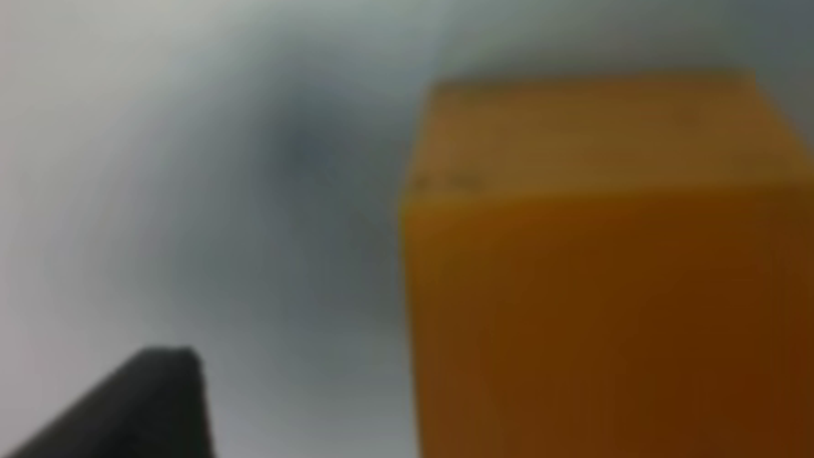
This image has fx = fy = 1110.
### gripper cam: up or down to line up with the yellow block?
up

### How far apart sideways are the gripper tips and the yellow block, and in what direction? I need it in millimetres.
right by 6 mm

